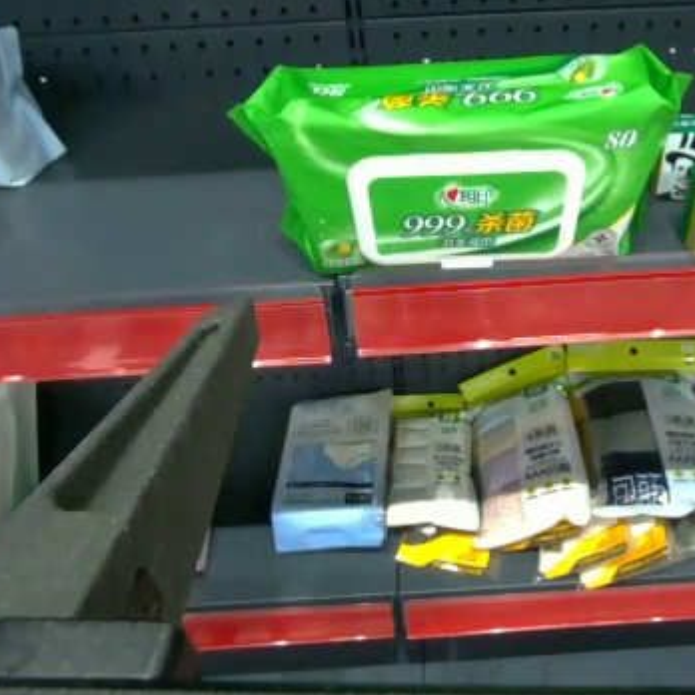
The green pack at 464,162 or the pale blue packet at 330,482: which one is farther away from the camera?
The pale blue packet
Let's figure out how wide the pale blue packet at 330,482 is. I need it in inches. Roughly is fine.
5 inches
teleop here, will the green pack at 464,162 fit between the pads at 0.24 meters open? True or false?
True
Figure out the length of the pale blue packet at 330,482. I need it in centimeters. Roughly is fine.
18 centimeters
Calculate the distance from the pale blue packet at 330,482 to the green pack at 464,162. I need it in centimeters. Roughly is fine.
50 centimeters
